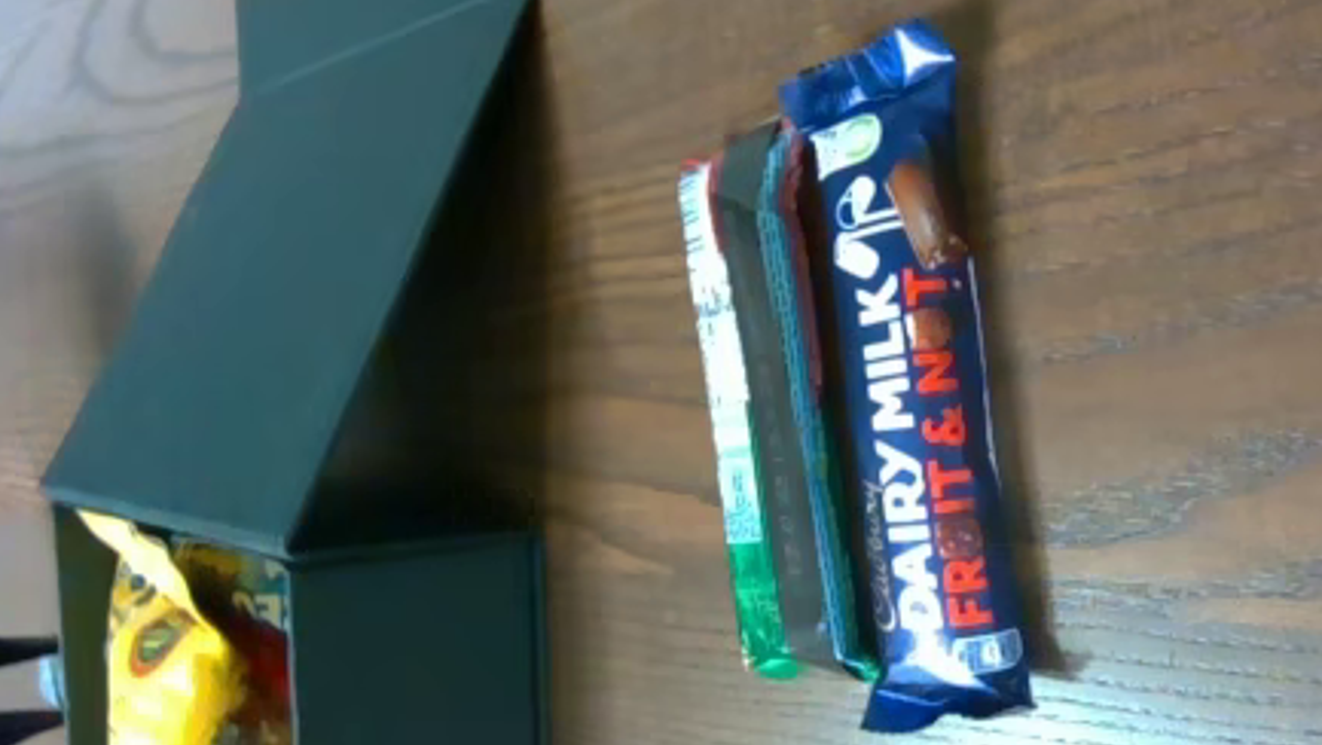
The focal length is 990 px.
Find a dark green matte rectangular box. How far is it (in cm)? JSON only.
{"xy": [218, 447], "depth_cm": 29.4}
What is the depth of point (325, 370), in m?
0.271
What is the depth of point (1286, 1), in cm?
17.3
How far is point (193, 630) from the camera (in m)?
0.315
